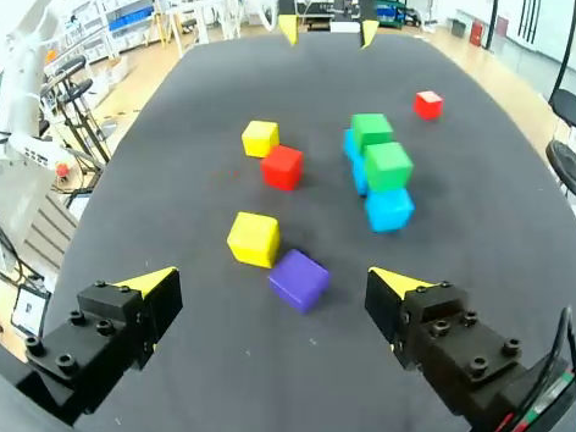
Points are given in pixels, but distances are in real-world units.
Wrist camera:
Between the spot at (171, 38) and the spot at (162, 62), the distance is 1.1 m.
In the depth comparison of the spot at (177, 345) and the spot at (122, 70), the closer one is the spot at (177, 345).
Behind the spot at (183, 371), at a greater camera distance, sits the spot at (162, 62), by 2.3 m.
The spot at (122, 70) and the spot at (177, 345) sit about 3.5 m from each other.
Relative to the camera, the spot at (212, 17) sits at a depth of 2.9 m.
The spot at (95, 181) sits 1.3 m from the camera.
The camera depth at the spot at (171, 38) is 3.1 m.
